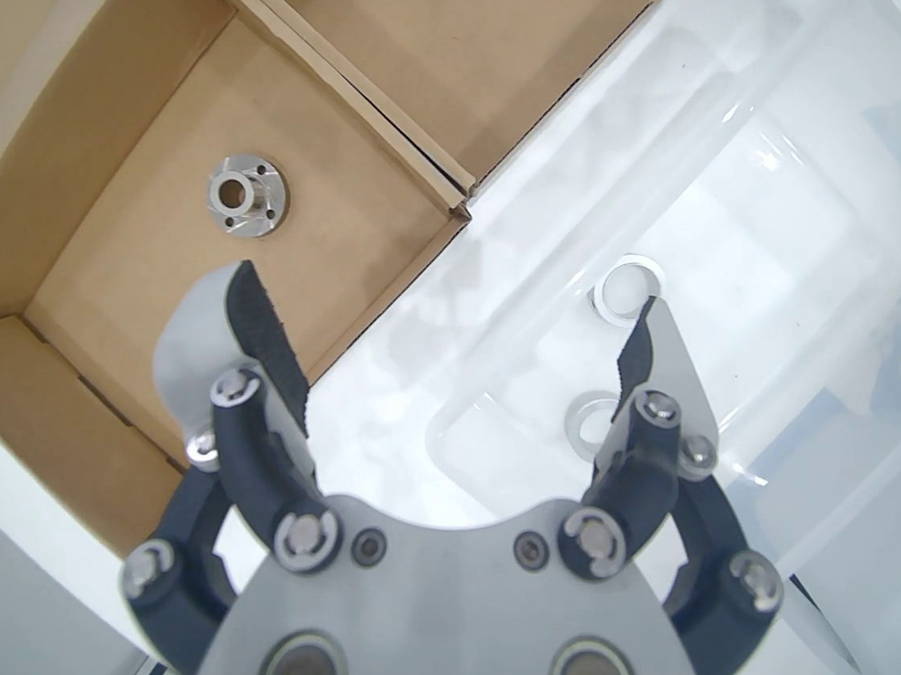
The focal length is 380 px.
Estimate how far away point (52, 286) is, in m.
0.278
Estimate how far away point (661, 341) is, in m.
0.100
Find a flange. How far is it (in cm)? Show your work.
Location: (244, 195)
Endpoints: (248, 154), (248, 237)
Size in pixels = 237 - 154 = 83 px
Actual size ≈ 5.5 cm
Depth = focal length × actual size / size in pixels = 380 × 5.5 / 83 = 25.2 cm
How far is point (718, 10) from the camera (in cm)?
23.6
